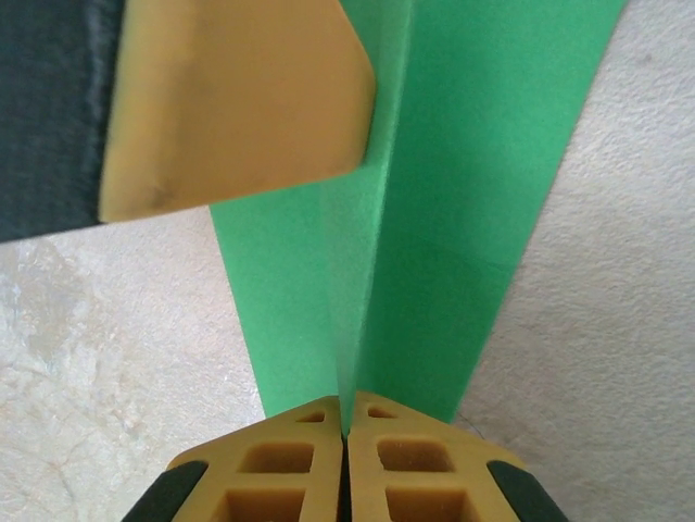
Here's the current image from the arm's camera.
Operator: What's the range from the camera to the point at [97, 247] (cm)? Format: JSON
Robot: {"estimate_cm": 15.0}
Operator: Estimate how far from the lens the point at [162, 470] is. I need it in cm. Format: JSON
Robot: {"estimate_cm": 12.9}
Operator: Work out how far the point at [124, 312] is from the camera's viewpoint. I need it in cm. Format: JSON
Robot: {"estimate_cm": 14.1}
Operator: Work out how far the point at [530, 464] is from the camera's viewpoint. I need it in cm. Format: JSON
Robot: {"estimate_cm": 8.3}
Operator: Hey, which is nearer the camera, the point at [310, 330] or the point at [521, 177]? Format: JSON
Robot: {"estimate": "point at [521, 177]"}
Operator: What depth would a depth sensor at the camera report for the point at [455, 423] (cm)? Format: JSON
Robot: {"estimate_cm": 9.0}
